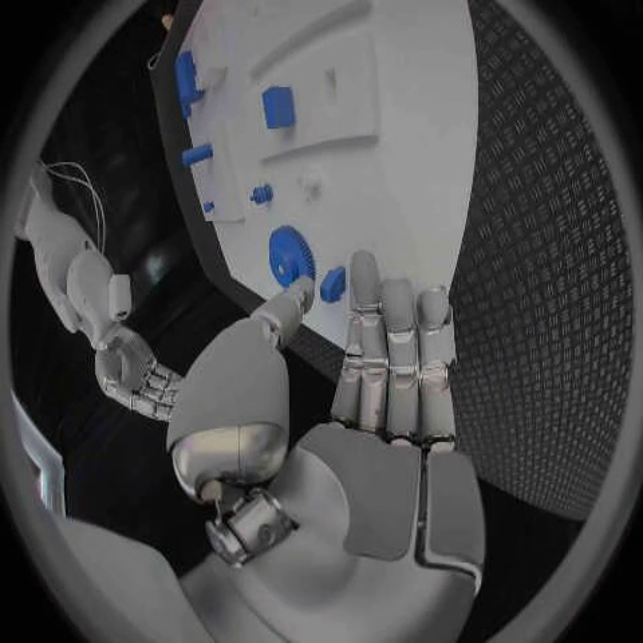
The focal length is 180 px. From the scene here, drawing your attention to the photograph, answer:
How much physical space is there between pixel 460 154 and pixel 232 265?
0.382m

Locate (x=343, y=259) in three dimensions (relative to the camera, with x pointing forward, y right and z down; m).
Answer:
(0.146, 0.015, -0.039)

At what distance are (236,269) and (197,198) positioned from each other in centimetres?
17.4

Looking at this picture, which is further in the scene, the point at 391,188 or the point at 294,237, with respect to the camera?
the point at 294,237

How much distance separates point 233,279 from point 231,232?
0.149 m

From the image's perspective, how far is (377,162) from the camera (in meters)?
0.090

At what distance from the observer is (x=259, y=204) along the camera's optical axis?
15.6 centimetres

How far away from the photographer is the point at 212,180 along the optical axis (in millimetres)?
197

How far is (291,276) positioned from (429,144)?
0.140m

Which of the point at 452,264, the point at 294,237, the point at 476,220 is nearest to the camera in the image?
the point at 476,220

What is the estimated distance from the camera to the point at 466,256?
0.277ft

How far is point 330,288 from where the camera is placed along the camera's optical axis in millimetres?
137

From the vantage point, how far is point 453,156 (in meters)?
0.064

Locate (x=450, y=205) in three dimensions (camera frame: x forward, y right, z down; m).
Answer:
(0.078, 0.068, -0.049)

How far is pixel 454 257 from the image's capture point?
90mm

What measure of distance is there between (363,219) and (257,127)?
11.9 centimetres

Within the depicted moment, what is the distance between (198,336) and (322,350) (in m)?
0.990

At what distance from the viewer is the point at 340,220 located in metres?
0.128

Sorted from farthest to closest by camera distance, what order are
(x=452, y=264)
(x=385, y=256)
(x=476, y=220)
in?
(x=385, y=256) > (x=452, y=264) > (x=476, y=220)

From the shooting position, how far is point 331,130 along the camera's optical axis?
88 mm

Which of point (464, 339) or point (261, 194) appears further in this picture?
point (261, 194)

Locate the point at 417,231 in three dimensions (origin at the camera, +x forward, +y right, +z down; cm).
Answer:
(9.8, 5.5, -4.3)

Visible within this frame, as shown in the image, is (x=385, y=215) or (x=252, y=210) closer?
(x=385, y=215)
